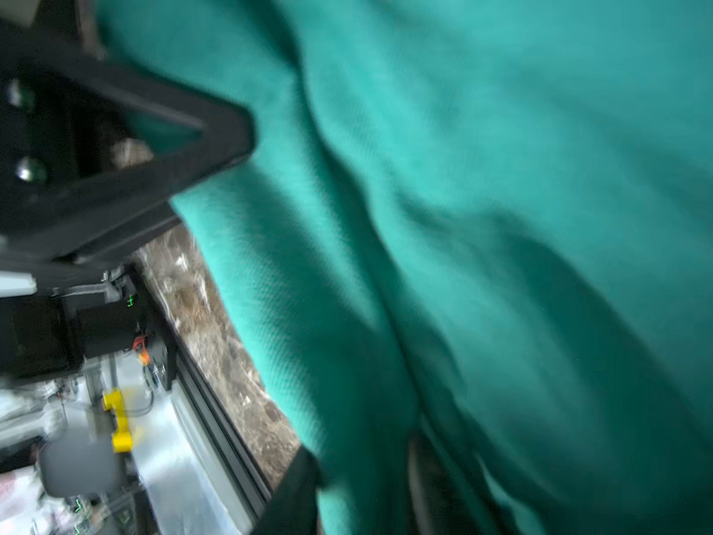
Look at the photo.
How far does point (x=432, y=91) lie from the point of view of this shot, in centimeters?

6.8 centimeters

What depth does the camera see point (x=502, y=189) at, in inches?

2.6 inches

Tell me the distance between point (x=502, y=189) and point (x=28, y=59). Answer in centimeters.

12.6 centimeters

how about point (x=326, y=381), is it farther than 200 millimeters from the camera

nope

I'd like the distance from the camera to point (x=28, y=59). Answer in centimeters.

8.2 centimeters

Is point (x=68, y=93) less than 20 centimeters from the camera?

yep

